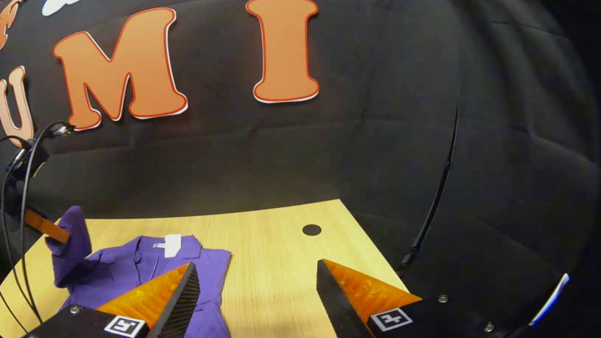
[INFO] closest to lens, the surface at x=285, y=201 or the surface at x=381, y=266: the surface at x=381, y=266
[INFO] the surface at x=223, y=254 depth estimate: 20.7 inches
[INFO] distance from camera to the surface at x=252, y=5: 15.0 inches
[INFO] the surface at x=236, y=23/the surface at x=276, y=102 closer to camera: the surface at x=236, y=23
